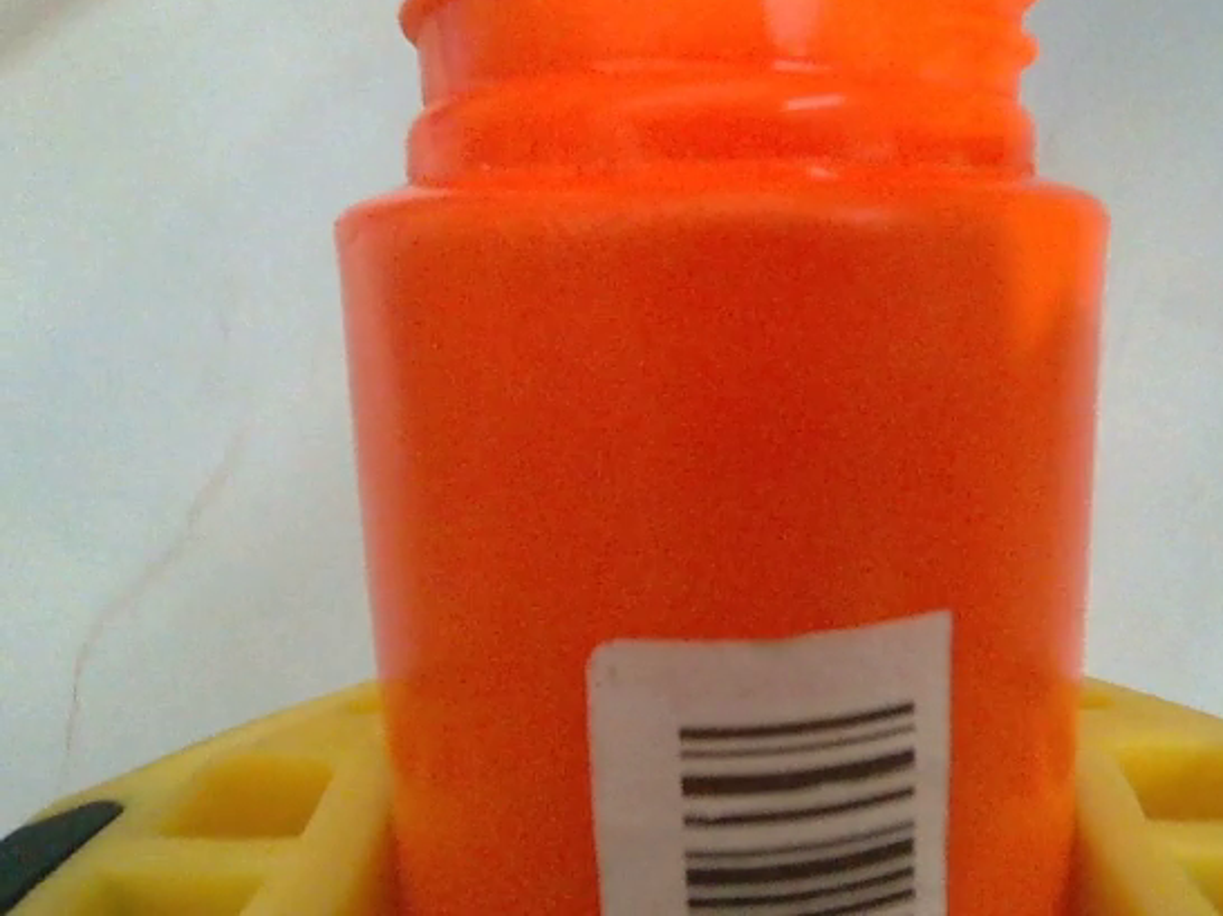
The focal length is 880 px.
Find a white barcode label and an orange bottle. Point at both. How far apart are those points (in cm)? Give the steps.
White barcode label: at (773, 771), depth ≈ 5.4 cm
Orange bottle: at (724, 290), depth ≈ 5.0 cm
Offset in the image plane ≈ 2.9 cm
Depth offset = 5.4 − 5.0 = 0.4 cm
Total distance = √(offset in the image plane² + depth offset²) = √(2.9² + 0.4²) = 2.9 cm
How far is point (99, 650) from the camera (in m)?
0.251
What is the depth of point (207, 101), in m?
0.370
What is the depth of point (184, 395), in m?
0.292
